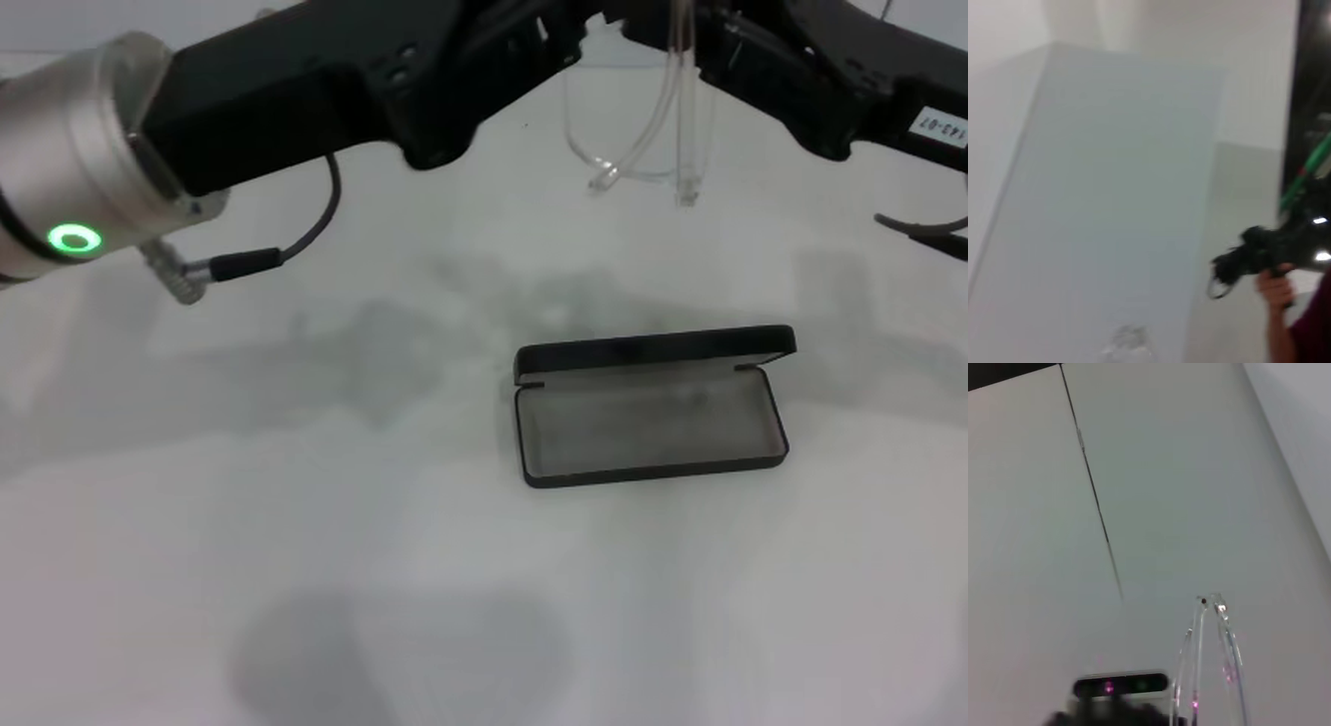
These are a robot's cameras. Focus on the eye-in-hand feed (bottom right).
Along the camera's viewing axis, pixel column 1036, row 567 is 0.801 m out.
The estimated depth of pixel column 1004, row 440 from the camera is 0.873 m.
In camera coordinates, pixel column 1196, row 579 has a depth of 0.781 m.
